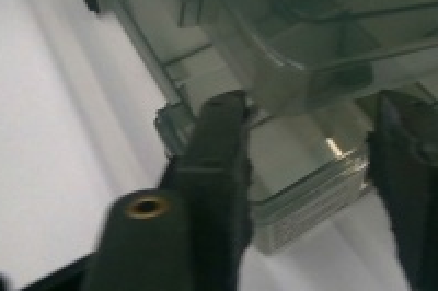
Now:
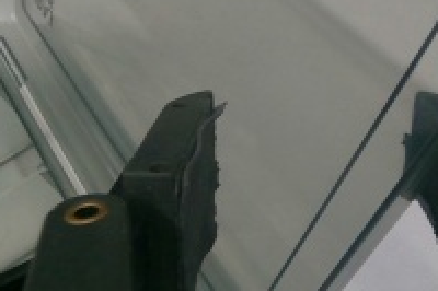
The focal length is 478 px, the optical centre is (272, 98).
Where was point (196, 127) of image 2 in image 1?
on the gripper
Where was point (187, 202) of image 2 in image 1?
on the gripper
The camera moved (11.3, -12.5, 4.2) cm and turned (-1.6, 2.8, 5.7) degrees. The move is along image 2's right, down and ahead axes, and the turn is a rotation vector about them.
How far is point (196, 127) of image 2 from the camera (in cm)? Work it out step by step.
In image 1: it moves with the camera, so can't triangulate
Depth by eye ≈ 8.3 cm
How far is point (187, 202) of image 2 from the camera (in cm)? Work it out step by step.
In image 1: it moves with the camera, so can't triangulate
Depth by eye ≈ 7.2 cm
